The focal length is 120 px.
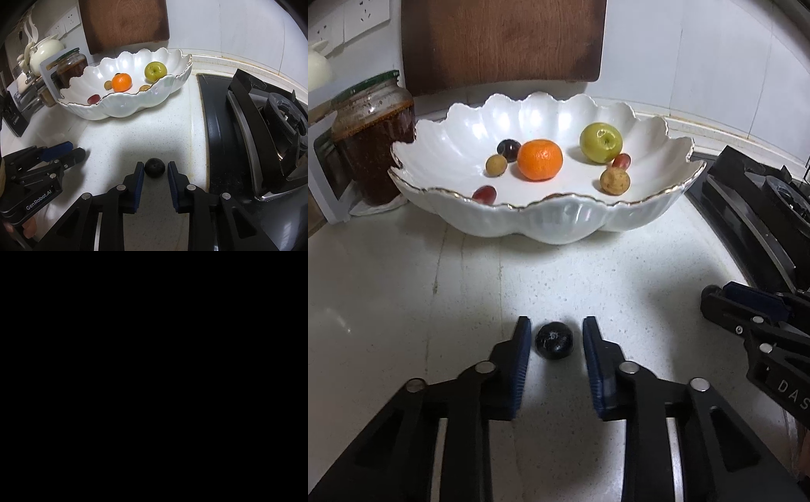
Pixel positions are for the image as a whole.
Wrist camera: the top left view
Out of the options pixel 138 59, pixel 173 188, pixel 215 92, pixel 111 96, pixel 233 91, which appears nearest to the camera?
pixel 173 188

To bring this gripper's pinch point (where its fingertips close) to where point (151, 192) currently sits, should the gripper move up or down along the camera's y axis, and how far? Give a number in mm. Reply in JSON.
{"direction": "down", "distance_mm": 26}

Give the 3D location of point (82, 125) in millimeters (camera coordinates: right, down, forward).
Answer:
(-145, -15, 204)

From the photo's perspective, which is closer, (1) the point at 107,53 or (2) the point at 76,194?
(2) the point at 76,194

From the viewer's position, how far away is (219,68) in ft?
0.921

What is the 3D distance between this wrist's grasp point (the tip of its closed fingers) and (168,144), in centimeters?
3.4

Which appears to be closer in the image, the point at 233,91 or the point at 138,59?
the point at 233,91

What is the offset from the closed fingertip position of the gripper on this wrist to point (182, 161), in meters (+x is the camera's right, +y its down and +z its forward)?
(0.030, -0.003, 0.003)

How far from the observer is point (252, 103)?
11.1cm

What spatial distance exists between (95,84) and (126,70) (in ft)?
0.323

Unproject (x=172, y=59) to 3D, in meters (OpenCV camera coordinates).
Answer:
(0.042, -0.178, 0.251)

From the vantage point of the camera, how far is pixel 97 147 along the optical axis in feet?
0.534

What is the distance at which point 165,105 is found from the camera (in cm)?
20.3

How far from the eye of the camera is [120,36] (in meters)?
0.245

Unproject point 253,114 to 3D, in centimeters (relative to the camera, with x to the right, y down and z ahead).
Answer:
(12.0, -2.2, 10.9)

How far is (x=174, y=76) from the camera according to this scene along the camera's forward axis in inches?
5.08

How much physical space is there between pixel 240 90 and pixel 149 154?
0.545 ft

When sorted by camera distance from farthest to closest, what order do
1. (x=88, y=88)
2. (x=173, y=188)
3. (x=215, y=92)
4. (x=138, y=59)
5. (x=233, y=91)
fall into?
(x=138, y=59) → (x=88, y=88) → (x=215, y=92) → (x=233, y=91) → (x=173, y=188)

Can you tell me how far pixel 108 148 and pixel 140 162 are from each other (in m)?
0.066

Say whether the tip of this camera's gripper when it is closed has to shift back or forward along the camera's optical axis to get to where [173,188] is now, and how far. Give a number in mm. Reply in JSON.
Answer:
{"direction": "back", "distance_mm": 45}

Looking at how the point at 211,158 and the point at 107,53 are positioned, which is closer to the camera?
the point at 211,158

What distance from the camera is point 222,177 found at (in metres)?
0.108

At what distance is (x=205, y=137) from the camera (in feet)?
0.492

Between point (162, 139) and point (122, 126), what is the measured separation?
70 millimetres

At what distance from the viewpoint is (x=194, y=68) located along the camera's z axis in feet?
0.992

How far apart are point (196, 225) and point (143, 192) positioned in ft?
0.267

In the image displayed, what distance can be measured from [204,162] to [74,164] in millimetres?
159
